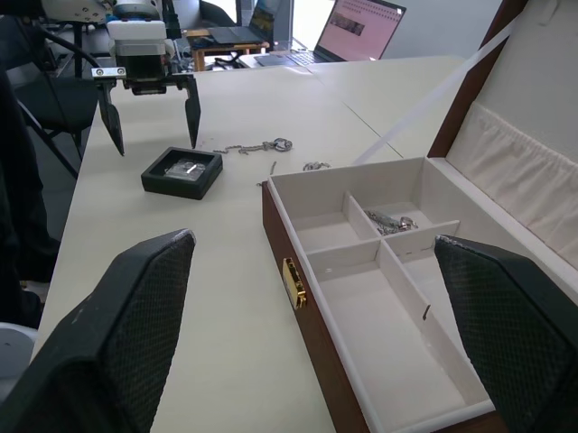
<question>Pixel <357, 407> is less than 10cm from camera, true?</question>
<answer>no</answer>
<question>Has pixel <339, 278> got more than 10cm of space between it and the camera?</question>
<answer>yes</answer>
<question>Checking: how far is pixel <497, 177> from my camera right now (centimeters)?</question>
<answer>about 30cm</answer>
